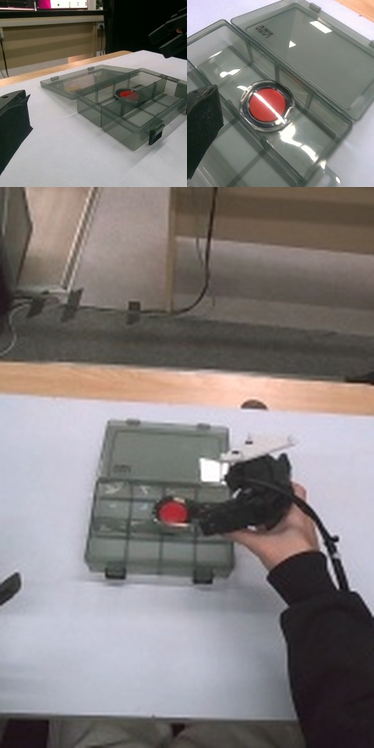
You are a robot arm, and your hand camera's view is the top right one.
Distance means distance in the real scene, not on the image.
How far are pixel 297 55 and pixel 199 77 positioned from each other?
5.12 inches

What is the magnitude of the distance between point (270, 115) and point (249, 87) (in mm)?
42

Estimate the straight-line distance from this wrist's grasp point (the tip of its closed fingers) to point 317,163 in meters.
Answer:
0.089

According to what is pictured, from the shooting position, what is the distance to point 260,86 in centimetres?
20.4

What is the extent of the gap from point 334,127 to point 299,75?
3.08 inches

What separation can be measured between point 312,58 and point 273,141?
0.406 feet

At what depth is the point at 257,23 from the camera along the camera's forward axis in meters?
0.269

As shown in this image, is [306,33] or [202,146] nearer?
[202,146]

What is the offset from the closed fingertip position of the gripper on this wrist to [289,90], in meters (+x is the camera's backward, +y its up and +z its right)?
(-0.090, 0.010, -0.007)

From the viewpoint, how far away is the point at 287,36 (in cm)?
25.5

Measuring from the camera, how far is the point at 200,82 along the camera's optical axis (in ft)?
0.719

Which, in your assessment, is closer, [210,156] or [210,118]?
[210,118]

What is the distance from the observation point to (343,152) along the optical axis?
0.175 metres

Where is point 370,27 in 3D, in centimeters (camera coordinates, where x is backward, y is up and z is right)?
(-26.6, 10.8, 14.8)

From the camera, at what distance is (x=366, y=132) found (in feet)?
0.607

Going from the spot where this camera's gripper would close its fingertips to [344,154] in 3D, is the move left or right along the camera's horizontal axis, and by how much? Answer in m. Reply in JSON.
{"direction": "right", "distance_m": 0.051}

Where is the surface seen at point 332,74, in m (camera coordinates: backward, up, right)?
(-0.220, 0.025, 0.069)

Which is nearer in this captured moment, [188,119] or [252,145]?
[188,119]

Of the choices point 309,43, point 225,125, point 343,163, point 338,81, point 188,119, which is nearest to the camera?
point 188,119

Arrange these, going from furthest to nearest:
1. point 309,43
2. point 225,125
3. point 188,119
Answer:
point 309,43 → point 225,125 → point 188,119

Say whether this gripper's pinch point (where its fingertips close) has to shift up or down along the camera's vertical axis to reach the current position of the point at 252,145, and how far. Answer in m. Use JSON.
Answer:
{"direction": "down", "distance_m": 0.048}

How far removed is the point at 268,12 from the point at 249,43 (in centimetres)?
10.8

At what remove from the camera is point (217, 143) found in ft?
0.595

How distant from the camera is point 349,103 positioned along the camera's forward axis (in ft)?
0.652

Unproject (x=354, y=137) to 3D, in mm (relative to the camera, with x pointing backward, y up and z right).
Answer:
(-183, -49, 83)

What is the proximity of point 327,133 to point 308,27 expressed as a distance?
16.9cm

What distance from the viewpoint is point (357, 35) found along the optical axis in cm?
24.9
